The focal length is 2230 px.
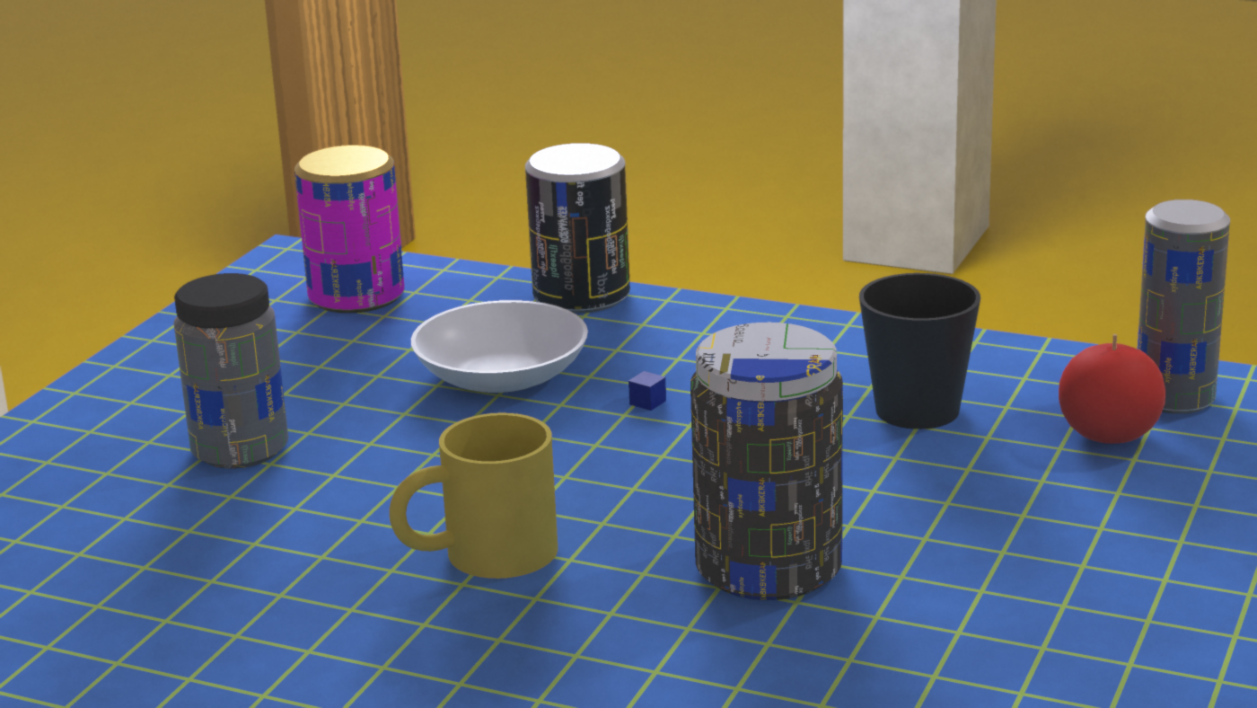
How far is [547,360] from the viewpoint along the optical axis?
1578mm

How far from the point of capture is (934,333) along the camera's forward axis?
1429mm

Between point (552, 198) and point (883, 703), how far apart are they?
570mm

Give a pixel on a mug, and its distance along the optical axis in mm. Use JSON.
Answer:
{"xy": [489, 497], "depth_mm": 1290}

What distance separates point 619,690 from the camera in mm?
1199

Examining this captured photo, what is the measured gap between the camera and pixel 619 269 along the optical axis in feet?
5.454

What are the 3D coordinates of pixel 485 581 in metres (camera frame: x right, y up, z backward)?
(-0.084, -0.134, -1.310)

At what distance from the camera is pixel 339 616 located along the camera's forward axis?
1280 mm

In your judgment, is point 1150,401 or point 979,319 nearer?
point 1150,401

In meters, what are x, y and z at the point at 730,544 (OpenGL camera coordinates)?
(0.058, -0.108, -1.264)

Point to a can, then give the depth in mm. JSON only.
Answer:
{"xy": [578, 227], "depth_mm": 1632}

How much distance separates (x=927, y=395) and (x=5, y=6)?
4.981m

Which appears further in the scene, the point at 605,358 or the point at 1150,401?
the point at 605,358

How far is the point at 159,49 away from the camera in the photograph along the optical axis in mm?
5552

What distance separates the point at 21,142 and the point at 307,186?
349.0 cm

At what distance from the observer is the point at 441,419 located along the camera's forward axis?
59.43 inches

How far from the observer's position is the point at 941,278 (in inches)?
58.60

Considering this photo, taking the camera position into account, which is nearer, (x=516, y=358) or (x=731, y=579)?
(x=731, y=579)

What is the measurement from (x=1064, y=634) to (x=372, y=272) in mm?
649
